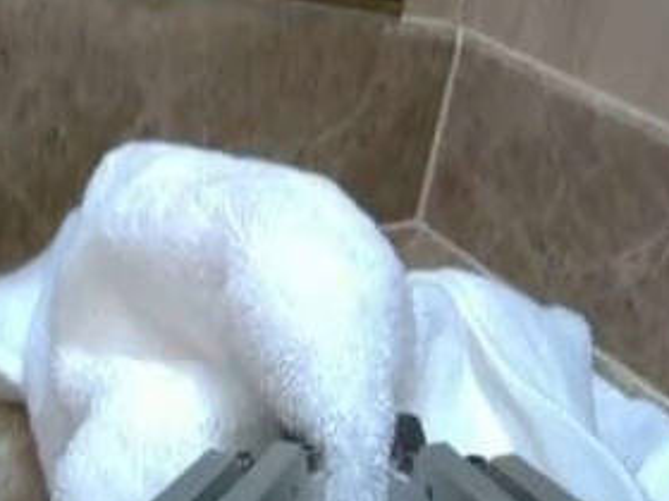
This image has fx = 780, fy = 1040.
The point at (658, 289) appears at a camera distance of 50 cm.
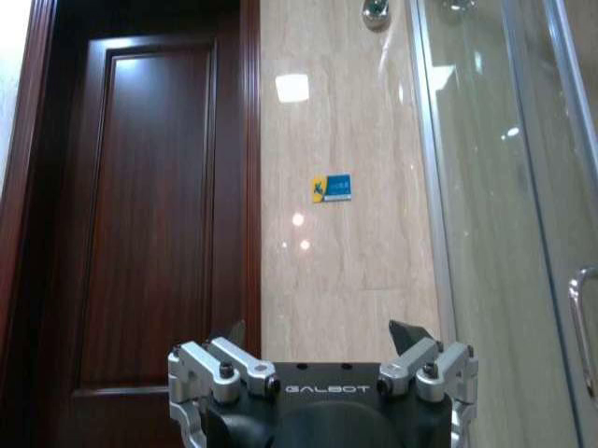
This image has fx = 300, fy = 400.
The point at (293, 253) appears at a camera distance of 87 cm.
